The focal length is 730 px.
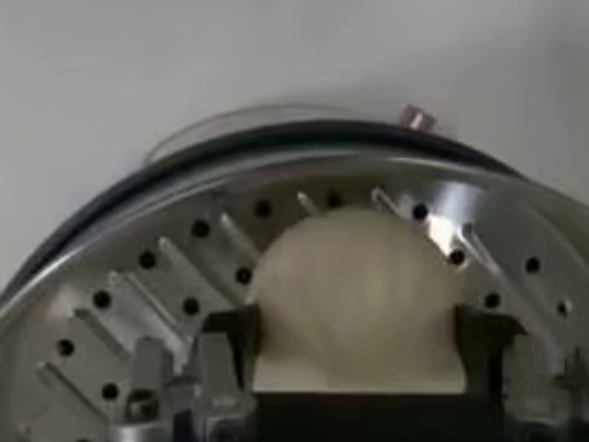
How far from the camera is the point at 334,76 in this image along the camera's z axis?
0.416 metres

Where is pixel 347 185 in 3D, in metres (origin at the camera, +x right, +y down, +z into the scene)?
(0.021, -0.014, 0.277)

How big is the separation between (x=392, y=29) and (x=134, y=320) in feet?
0.752

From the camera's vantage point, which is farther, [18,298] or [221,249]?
[221,249]

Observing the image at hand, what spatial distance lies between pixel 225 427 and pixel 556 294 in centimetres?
19.6

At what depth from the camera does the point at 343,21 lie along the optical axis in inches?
16.11

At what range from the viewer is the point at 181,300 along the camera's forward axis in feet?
0.934

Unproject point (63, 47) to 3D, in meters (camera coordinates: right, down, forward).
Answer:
(-0.125, -0.094, 0.393)

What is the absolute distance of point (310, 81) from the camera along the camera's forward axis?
1.361 feet

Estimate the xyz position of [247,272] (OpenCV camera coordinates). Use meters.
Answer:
(-0.018, 0.019, 0.288)

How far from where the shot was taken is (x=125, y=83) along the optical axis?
0.402 meters

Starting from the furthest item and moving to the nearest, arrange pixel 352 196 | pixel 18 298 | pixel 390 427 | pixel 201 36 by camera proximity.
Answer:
pixel 201 36
pixel 352 196
pixel 18 298
pixel 390 427

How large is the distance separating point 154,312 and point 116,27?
0.601 feet

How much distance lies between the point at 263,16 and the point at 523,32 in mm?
157

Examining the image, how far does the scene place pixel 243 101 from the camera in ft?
1.358

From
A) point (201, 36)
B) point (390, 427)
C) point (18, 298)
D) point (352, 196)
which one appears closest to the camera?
point (390, 427)

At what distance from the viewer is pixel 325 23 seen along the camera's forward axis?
408 mm

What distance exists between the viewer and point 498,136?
0.436 metres

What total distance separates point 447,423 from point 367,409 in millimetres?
17

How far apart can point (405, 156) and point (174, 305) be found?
111 millimetres

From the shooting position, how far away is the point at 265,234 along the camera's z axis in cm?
28.0

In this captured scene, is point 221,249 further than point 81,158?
No

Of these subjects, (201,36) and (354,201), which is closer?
(354,201)
